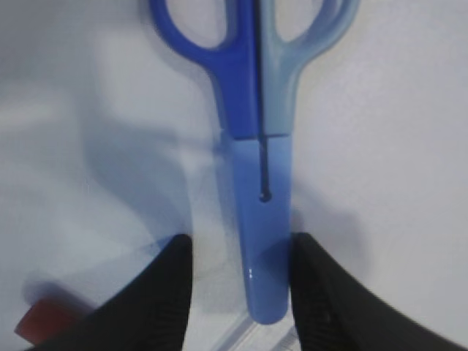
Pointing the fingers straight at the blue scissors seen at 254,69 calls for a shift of 3 mm to the right and 62 mm up.
